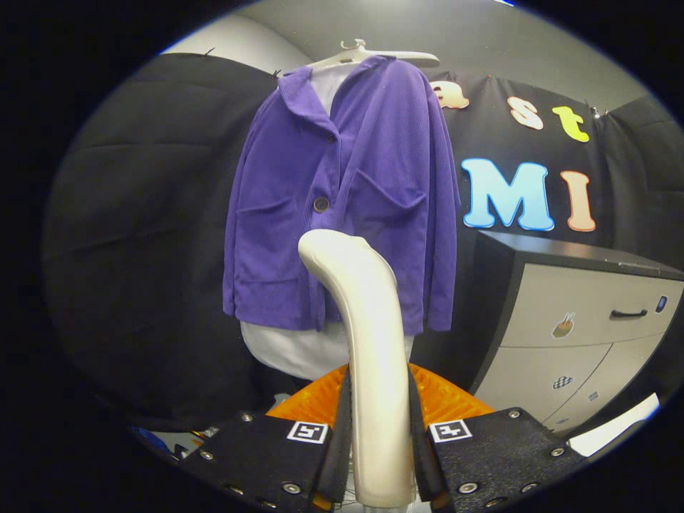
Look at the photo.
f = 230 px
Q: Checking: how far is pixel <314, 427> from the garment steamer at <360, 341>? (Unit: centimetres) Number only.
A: 6.2
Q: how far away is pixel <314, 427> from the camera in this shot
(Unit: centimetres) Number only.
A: 6.4
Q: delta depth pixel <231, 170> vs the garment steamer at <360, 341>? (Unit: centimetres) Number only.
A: 76.7
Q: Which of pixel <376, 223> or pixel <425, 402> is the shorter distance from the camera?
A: pixel <425, 402>
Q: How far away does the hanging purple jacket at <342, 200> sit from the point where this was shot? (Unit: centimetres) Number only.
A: 30.1
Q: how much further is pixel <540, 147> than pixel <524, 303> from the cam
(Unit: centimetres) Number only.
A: 35.7
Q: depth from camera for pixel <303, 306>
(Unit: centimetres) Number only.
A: 34.1
